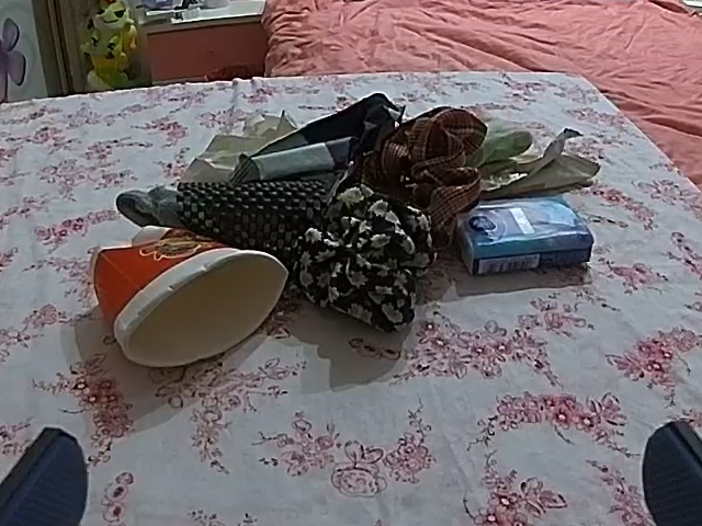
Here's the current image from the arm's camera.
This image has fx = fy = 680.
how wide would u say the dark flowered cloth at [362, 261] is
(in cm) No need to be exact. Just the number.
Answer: 6
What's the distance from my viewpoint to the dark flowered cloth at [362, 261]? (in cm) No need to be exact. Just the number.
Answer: 33
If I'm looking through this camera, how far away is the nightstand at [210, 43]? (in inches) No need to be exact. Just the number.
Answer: 85
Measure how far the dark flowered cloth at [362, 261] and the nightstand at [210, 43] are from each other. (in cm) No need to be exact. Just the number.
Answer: 203
